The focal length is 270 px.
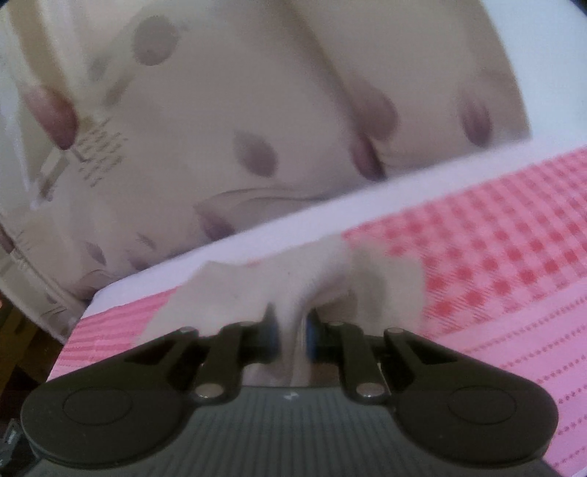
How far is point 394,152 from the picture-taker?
1.044 ft

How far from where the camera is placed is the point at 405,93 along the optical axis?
25.7cm

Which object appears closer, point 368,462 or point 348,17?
point 368,462

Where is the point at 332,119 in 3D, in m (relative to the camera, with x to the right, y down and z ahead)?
(0.049, -0.165, 0.326)

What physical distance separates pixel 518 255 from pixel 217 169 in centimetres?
40.0

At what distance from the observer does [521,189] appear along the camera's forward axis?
22.1cm

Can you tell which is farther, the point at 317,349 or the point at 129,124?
the point at 129,124

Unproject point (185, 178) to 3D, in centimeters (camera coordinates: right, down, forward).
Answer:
(-17.6, -11.0, 41.1)

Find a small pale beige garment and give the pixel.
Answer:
(316,275)

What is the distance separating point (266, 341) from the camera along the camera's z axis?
0.089 meters

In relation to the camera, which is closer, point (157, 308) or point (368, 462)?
point (368, 462)

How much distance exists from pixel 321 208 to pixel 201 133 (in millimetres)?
206

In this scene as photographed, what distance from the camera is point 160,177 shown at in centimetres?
40.8

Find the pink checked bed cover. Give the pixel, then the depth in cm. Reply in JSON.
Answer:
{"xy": [495, 257], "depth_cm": 19.2}

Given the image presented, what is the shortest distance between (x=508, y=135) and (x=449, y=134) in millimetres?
111

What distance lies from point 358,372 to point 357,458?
0.029 metres

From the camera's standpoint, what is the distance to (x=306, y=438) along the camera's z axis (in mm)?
42

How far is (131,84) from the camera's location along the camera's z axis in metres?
0.303

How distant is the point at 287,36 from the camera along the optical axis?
10.20 inches
